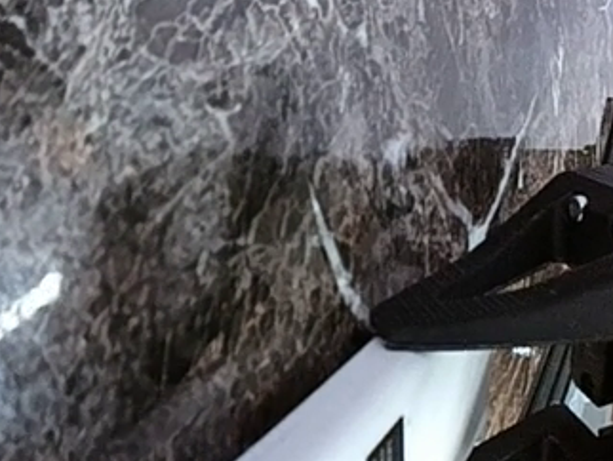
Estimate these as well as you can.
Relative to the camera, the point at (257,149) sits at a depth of 4.6in.
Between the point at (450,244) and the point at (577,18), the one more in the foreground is the point at (450,244).
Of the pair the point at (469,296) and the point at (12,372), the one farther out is the point at (469,296).
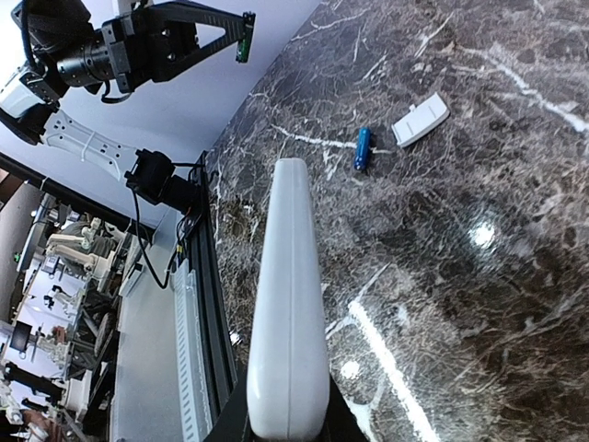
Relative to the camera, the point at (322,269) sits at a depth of 10.0in.
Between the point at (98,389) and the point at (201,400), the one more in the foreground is the point at (201,400).
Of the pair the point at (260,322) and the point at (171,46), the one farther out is the point at (171,46).
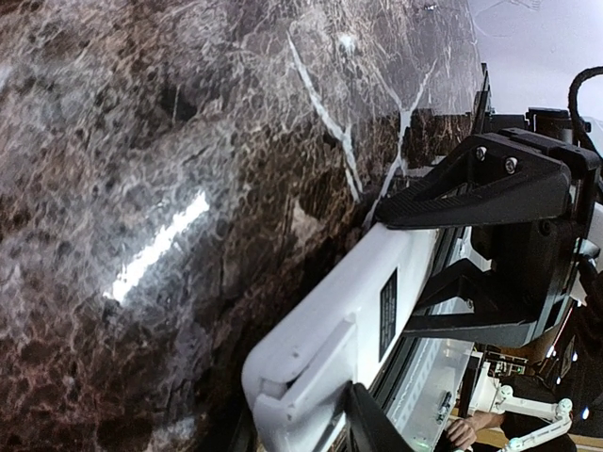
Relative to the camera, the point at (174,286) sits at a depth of 2.9in.
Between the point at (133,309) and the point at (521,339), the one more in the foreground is the point at (133,309).
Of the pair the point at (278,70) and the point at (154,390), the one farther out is the point at (278,70).
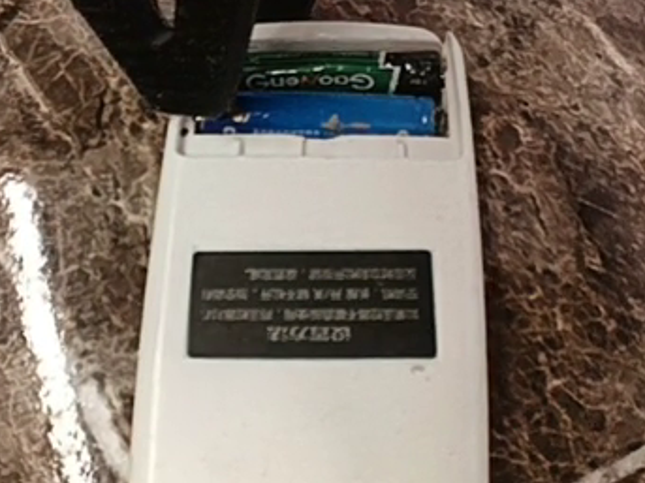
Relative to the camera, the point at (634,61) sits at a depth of 5.4in.
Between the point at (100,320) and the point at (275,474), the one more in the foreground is the point at (275,474).
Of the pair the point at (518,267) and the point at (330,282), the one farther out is the point at (518,267).
